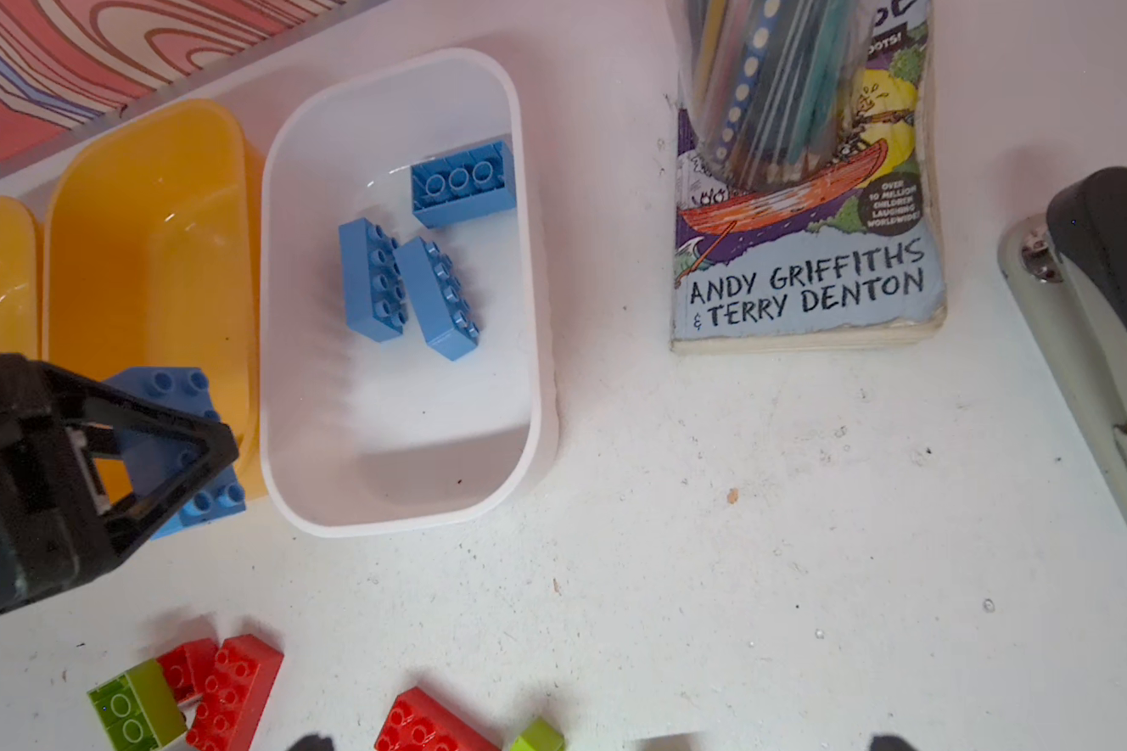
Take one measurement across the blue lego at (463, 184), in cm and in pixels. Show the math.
Actual size ≈ 4.2 cm
Opposite edges: (455, 153), (472, 218)
Apparent size = sqrt((472 - 455)^2 + (218 - 153)^2) = 67 px
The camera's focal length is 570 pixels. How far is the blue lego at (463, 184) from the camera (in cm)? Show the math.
Depth = focal length * actual size / apparent size = 570 * 4.2 / 67 = 35.7 cm
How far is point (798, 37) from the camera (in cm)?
21.8
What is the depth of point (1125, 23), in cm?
28.8
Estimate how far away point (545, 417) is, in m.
0.280
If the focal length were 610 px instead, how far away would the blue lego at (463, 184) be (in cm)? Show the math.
Depth = focal length * actual size / apparent size = 610 * 4.2 / 67 = 38.2 cm
